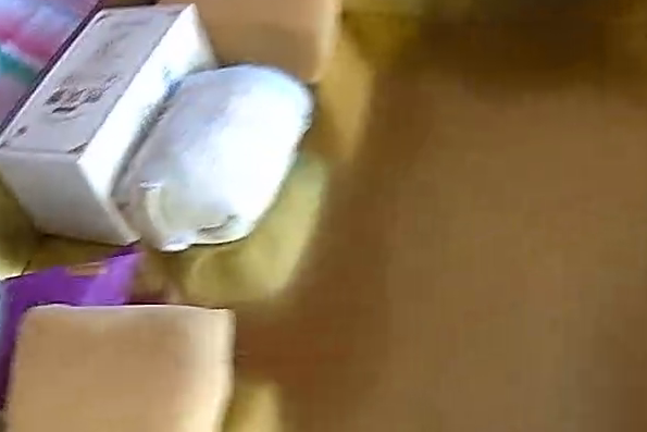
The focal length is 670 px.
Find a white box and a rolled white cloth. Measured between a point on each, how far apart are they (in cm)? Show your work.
White box: pixel (106, 120), depth ≈ 23.8 cm
Rolled white cloth: pixel (220, 158), depth ≈ 22.8 cm
Offset in the image plane ≈ 4.6 cm
Depth offset = 23.8 − 22.8 = 1.0 cm
Straight-line distance = √(offset in the image plane² + depth offset²) = √(4.6² + 1.0²) = 4.7 cm
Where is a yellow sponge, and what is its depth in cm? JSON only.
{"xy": [122, 424], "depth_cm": 16.9}
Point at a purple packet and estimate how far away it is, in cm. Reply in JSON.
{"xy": [73, 285], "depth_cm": 22.1}
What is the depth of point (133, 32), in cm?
27.2
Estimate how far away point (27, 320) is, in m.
0.181
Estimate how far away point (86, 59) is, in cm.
27.0
